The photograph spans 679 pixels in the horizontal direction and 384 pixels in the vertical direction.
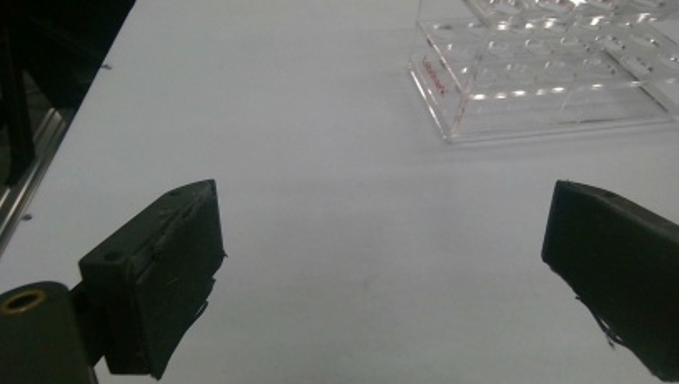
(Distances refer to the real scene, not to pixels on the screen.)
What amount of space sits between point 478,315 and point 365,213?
0.07 metres

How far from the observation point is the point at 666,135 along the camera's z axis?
214mm

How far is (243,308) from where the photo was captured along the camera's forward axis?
0.14 metres

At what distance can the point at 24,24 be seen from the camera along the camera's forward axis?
1009mm

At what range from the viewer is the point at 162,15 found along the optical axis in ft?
0.96

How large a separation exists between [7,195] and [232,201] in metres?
1.15

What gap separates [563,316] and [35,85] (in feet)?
4.88

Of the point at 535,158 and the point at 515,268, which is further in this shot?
the point at 535,158

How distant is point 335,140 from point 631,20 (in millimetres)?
155

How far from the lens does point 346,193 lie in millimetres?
180

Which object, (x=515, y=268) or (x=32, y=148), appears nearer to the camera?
(x=515, y=268)

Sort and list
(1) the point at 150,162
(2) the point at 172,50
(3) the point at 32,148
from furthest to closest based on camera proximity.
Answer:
(3) the point at 32,148, (2) the point at 172,50, (1) the point at 150,162

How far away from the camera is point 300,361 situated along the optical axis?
13.1cm

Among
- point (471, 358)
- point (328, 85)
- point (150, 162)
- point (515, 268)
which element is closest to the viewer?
point (471, 358)

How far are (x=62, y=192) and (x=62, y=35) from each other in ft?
4.05

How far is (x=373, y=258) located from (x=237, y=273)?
58mm

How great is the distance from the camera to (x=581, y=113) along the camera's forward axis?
218mm

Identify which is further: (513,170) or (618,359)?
(513,170)

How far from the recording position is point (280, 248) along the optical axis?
0.525 feet

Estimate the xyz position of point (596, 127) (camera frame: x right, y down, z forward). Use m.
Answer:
(0.158, -0.040, 0.217)

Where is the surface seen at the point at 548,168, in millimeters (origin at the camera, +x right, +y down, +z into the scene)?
(114, -13, 195)

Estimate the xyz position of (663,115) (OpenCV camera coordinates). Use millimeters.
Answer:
(205, -48, 224)

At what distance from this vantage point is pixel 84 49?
1.13m
